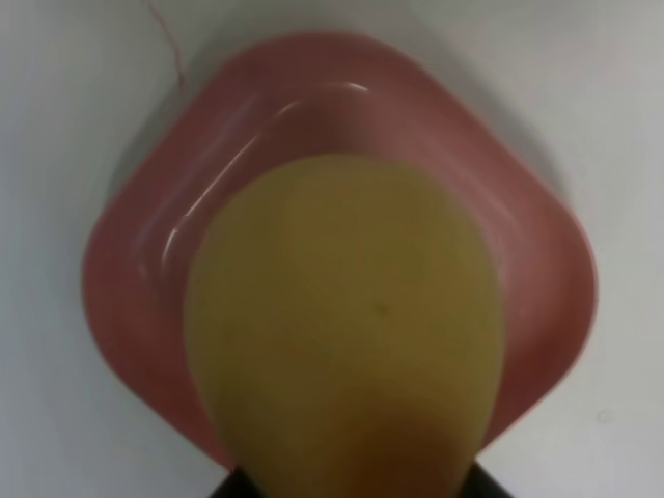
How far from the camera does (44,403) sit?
0.22m

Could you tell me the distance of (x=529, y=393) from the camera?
19.6 cm

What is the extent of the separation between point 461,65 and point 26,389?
179 mm

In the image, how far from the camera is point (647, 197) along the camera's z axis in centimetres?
17.8

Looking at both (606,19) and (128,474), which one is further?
(128,474)

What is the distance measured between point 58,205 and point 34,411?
0.252ft

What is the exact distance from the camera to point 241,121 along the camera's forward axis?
18.1 centimetres

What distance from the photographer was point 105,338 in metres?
0.20

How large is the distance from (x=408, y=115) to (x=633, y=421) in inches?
4.62

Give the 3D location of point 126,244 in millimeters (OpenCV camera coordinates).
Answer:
(-63, -2, 192)

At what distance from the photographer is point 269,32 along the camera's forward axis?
178mm

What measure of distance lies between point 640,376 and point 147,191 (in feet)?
0.52

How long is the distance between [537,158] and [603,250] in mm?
33

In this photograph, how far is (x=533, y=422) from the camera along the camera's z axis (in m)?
0.20

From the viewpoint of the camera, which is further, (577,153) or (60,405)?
(60,405)

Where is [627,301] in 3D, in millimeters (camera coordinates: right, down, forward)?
(86, 15, 187)

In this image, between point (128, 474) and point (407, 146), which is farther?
point (128, 474)

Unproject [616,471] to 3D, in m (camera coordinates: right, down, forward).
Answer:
(0.090, 0.070, 0.202)

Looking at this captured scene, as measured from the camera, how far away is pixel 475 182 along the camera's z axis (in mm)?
181

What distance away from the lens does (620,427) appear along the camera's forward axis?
0.20 m

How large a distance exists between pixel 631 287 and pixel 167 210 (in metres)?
0.14
